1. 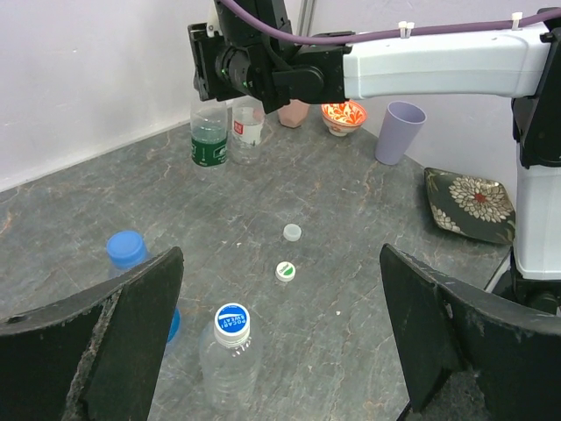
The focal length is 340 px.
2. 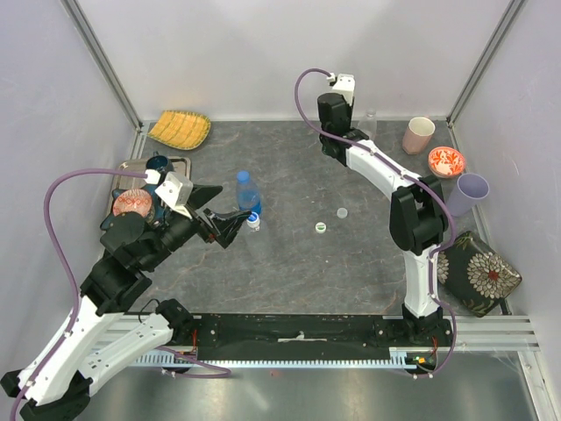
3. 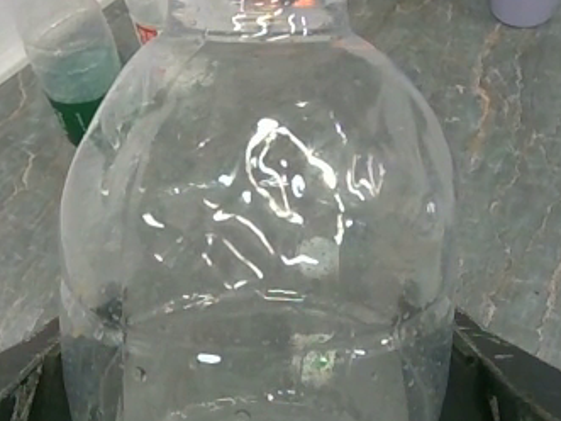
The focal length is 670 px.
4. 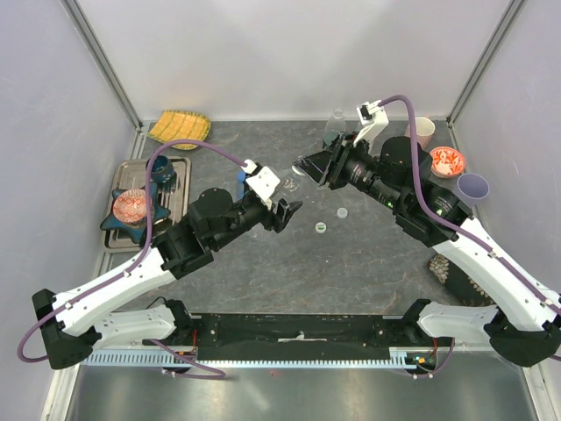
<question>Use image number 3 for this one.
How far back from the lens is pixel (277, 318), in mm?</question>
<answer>75</answer>
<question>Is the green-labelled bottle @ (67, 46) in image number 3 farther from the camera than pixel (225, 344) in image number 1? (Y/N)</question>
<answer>Y</answer>
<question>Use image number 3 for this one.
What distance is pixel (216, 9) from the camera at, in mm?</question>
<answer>83</answer>
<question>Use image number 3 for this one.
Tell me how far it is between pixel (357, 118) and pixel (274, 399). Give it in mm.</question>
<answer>36</answer>
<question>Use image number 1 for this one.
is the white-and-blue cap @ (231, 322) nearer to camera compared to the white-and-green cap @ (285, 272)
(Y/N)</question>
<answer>Y</answer>
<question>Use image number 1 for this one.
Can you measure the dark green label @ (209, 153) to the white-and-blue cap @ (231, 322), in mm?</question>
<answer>404</answer>
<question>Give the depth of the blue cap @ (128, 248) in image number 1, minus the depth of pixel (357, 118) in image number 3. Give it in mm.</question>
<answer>227</answer>
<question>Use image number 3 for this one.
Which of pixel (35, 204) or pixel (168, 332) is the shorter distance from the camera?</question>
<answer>pixel (168, 332)</answer>
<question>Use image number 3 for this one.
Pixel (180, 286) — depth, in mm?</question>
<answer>76</answer>
